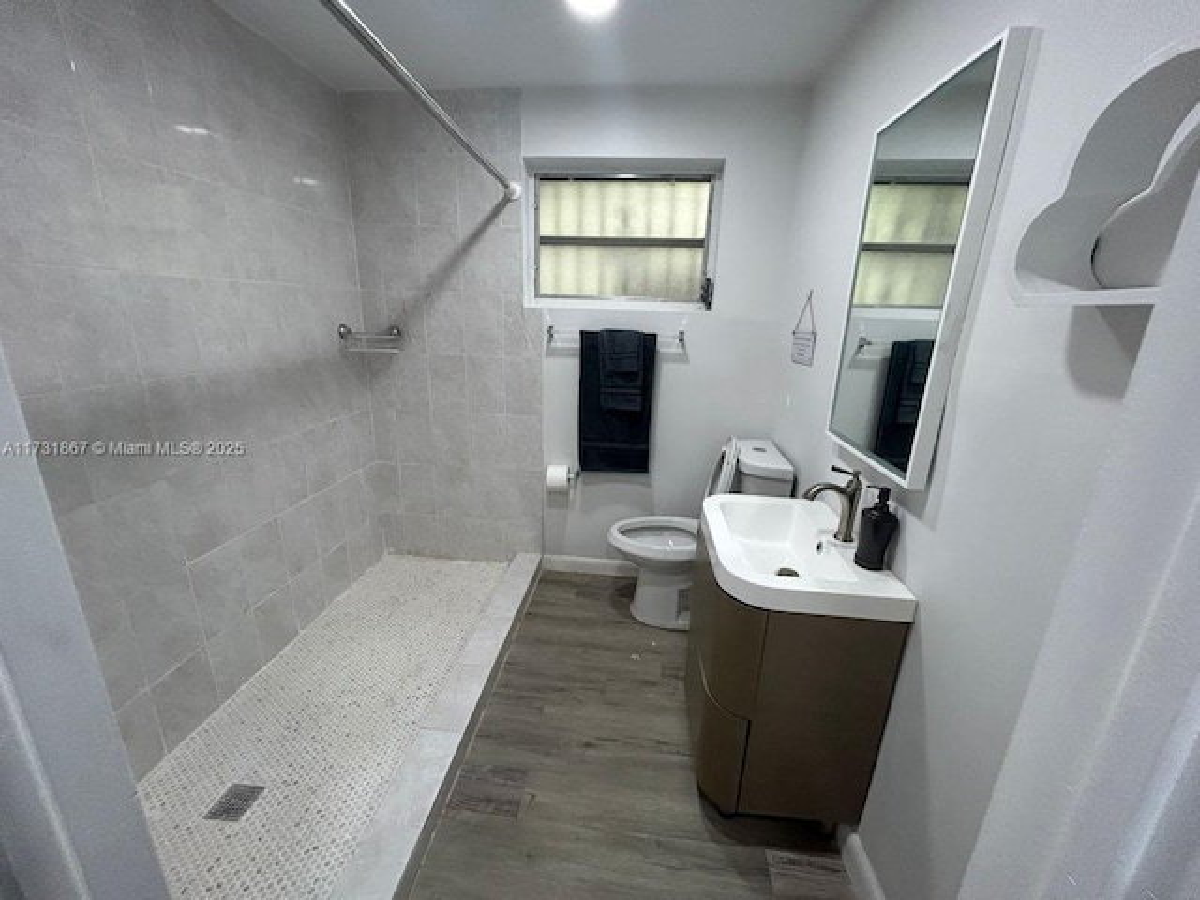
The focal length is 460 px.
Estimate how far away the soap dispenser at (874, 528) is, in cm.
114.4
